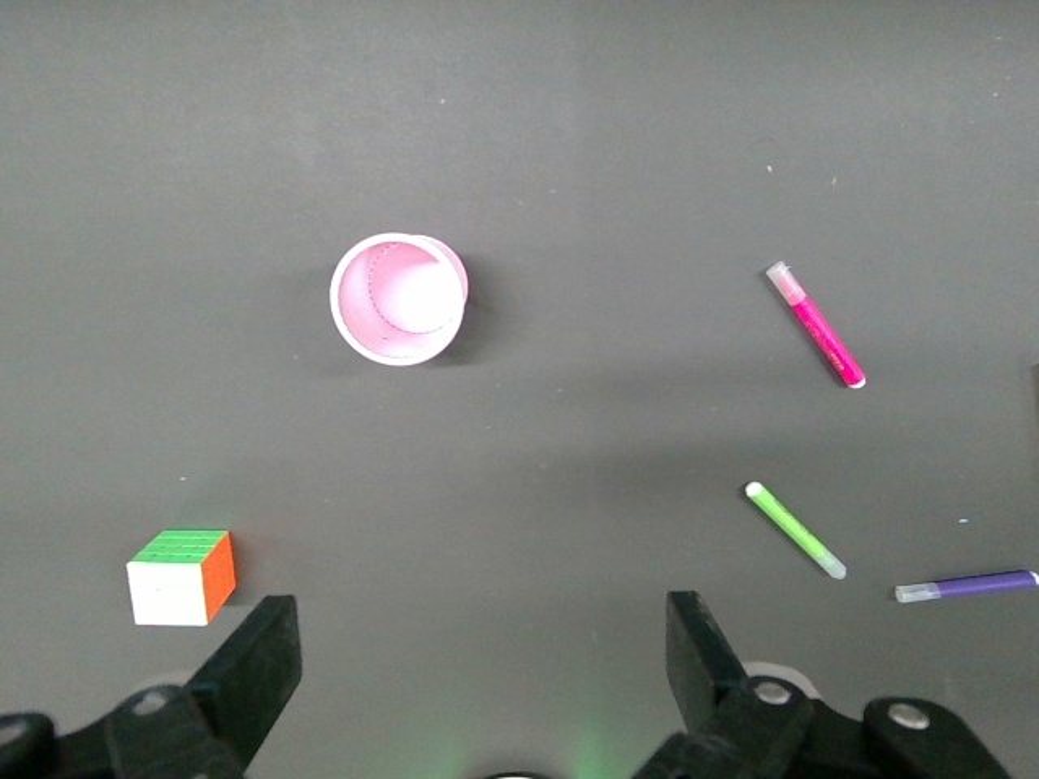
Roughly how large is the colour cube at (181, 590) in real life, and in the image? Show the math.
Actual size ~ 8.3 cm
Edge pixels: (181, 529), (181, 624)
Apparent size = 624 - 529 = 95 px
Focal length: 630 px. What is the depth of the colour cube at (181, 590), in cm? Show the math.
Depth = focal length * actual size / apparent size = 630 * 8.3 / 95 = 55.0 cm
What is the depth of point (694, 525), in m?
0.58
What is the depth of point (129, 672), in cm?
61.6
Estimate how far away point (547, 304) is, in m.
0.53
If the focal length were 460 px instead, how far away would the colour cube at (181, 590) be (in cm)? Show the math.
Depth = focal length * actual size / apparent size = 460 * 8.3 / 95 = 40.2 cm
